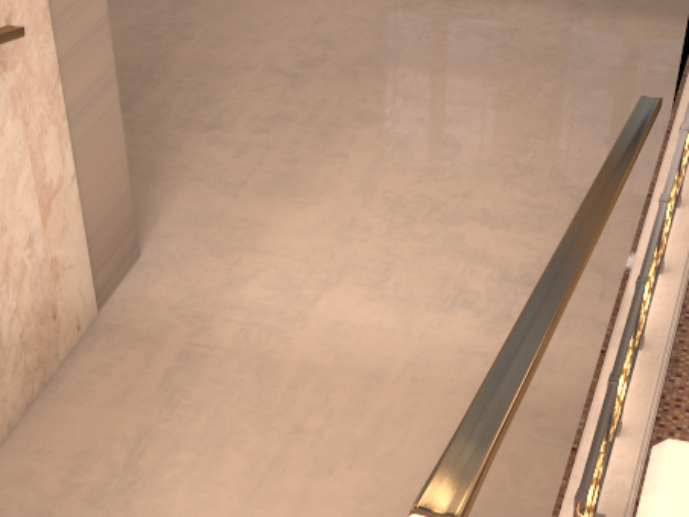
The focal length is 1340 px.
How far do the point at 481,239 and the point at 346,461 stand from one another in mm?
2840

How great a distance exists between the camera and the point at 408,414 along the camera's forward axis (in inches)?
360

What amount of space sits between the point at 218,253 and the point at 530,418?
3065mm

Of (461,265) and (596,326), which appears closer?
(596,326)

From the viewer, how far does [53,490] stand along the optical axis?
852cm

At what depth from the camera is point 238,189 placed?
1165cm

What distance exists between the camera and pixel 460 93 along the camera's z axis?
1301 cm

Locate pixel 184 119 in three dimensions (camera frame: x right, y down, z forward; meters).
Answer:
(-1.48, -1.26, 12.71)

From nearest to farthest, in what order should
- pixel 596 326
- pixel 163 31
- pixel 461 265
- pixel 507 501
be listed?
pixel 507 501
pixel 596 326
pixel 461 265
pixel 163 31

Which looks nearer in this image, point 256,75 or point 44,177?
point 44,177

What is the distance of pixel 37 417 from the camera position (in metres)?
9.14

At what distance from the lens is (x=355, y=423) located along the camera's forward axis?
29.7ft

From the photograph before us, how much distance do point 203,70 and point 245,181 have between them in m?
2.18

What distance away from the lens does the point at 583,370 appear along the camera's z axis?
31.2 feet

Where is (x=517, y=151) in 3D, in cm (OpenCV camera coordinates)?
(148, -89, 1210)

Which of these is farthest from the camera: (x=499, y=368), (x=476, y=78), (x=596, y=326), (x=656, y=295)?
(x=476, y=78)

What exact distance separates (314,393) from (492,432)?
6.00 m

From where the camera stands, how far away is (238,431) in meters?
9.00

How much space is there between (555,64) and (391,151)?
2.23 metres

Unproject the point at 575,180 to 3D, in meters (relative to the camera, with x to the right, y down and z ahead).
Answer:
(1.91, -0.62, 11.67)

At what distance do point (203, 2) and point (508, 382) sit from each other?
11729 millimetres

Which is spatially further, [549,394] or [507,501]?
[549,394]

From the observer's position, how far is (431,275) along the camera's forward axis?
10.5 meters
